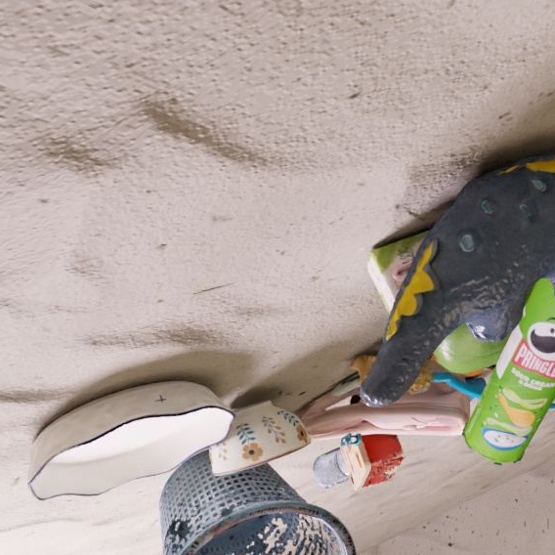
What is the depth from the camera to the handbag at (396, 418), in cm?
116.8
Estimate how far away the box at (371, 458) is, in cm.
132.9
